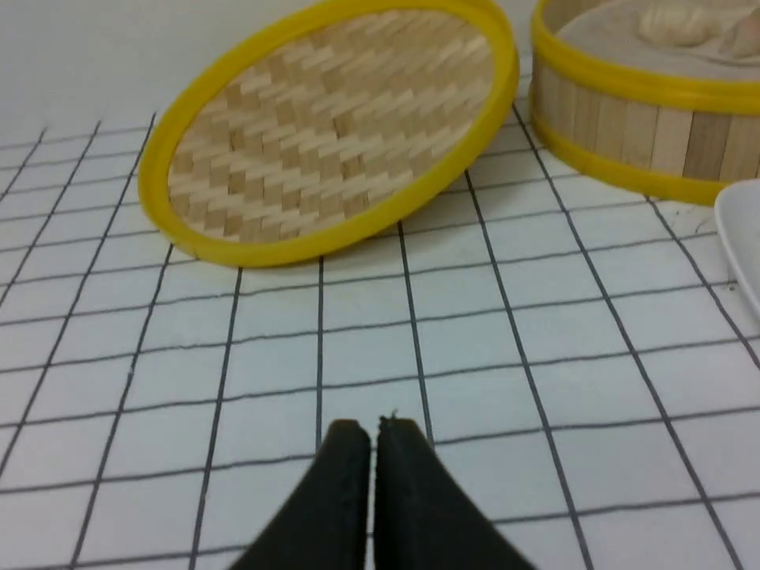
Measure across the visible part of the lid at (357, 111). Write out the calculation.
True size ~ 24.3 cm
Edges: (148, 217), (511, 35)
Size in the image = sqrt((511 - 148)**2 + (217 - 35)**2) = 406 px
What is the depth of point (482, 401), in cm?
31.0
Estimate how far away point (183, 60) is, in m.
0.585
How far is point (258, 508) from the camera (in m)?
0.282
